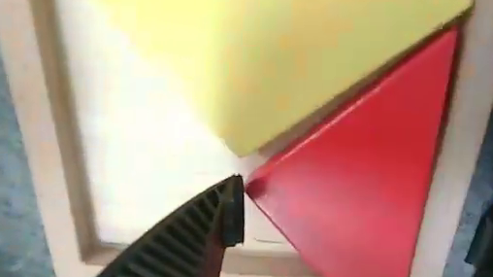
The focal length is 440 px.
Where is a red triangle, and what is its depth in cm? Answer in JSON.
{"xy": [369, 153], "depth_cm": 11.5}
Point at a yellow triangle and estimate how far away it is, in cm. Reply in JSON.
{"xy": [253, 46], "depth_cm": 10.8}
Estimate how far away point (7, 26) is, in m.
0.110
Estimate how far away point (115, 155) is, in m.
0.136
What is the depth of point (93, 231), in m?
0.148
